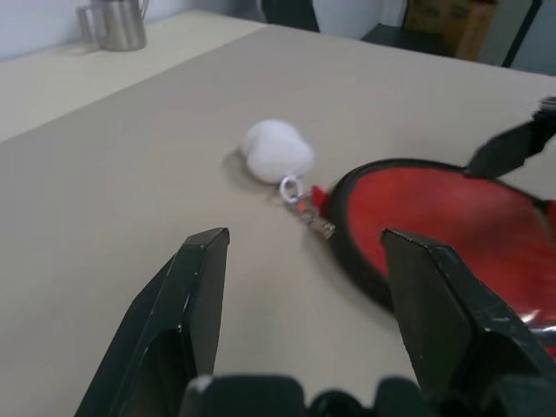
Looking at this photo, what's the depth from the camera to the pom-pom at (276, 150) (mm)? 271 mm.
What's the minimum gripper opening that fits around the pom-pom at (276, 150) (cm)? 5.4 cm.
